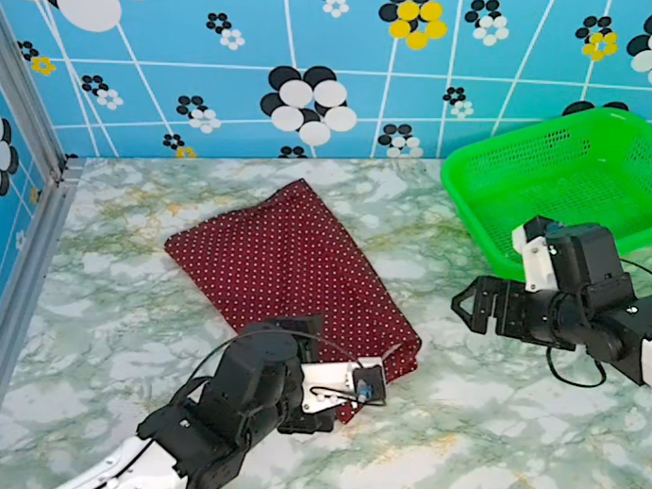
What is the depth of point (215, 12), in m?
1.05
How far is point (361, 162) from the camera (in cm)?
123.7
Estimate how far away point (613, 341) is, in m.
0.64
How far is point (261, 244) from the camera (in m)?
1.10
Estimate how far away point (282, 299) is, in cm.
103.3
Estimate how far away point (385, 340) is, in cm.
97.0
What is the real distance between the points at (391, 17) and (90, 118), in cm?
54.6
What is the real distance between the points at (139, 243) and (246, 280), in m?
0.21
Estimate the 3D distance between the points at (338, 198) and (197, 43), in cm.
33.8
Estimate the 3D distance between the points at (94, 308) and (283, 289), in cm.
28.7
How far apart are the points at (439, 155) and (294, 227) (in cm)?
31.8
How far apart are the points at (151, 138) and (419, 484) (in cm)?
74.7
